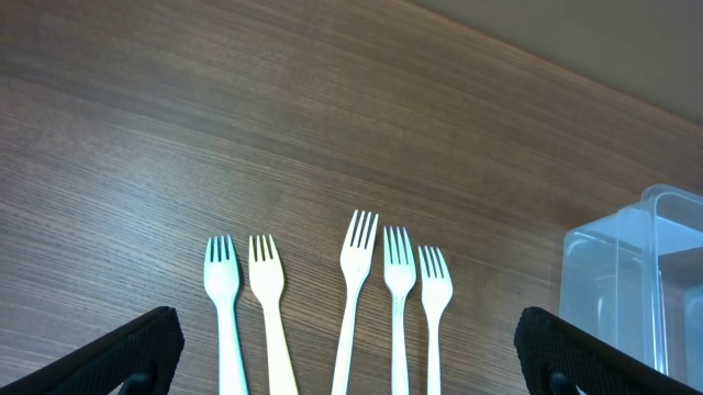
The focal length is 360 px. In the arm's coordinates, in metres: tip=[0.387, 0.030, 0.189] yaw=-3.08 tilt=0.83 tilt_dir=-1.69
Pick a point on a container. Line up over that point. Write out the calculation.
Container: pixel (633, 252)
Going straight down, the gripper lands at: (301, 328)
Error right in the image ≈ 0.245 m
Error up in the image ≈ 0.055 m
Image right, in the arm's axes = (cos(yaw), sin(yaw)) = (cos(-3.08), sin(-3.08)) = (-0.998, -0.062)
Image up, in the arm's axes = (-sin(yaw), cos(yaw)) = (0.062, -0.998)
Move = error right × image right + error up × image up = 0.245 × (-0.998, -0.062) + 0.055 × (0.062, -0.998) = (-0.241, -0.070) m
Target = tip + move = (0.387, 0.030) + (-0.241, -0.070) = (0.146, -0.040) m
Distance to move = √((-0.241)² + (-0.070)²) = 0.251 m
Lined up already (within 0.02 m)? 0.251 ≥ 0.02, so no
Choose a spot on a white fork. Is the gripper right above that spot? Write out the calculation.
White fork: pixel (357, 248)
Going straight down, the gripper lands at: (301, 328)
Error right in the image ≈ 0.043 m
Error up in the image ≈ 0.065 m
Image right, in the arm's axes = (cos(yaw), sin(yaw)) = (cos(-3.08), sin(-3.08)) = (-0.998, -0.062)
Image up, in the arm's axes = (-sin(yaw), cos(yaw)) = (0.062, -0.998)
Move = error right × image right + error up × image up = 0.043 × (-0.998, -0.062) + 0.065 × (0.062, -0.998) = (-0.039, -0.068) m
Target = tip + move = (0.387, 0.030) + (-0.039, -0.068) = (0.348, -0.038) m
Distance to move = √((-0.039)² + (-0.068)²) = 0.078 m
Lined up (within 0.02 m)? 0.078 ≥ 0.02, so no
